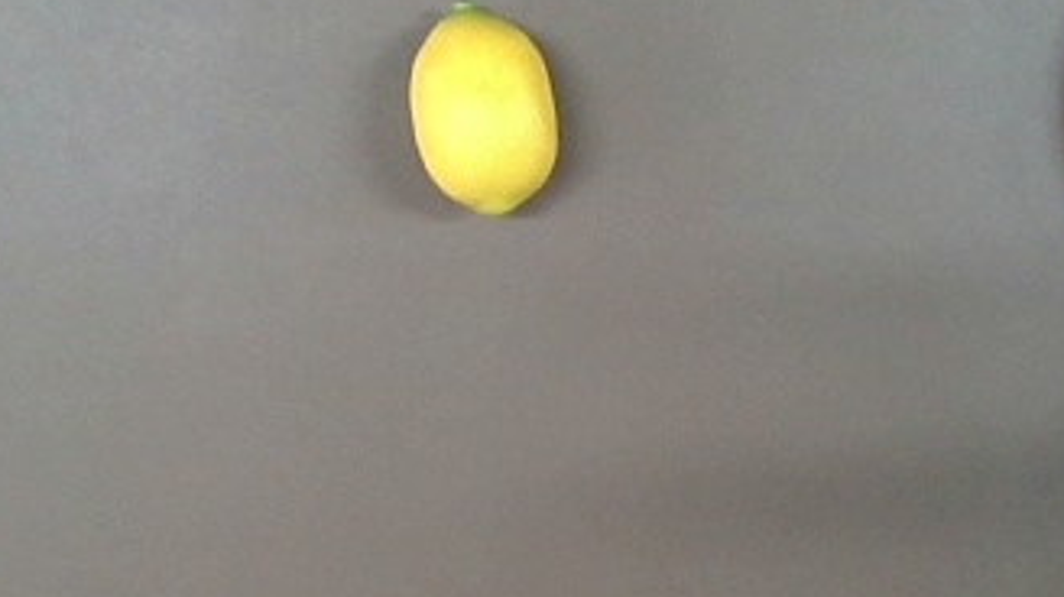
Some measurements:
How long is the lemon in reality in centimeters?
9.3
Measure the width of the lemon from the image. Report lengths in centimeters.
5.9
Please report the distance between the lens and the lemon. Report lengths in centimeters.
52.5
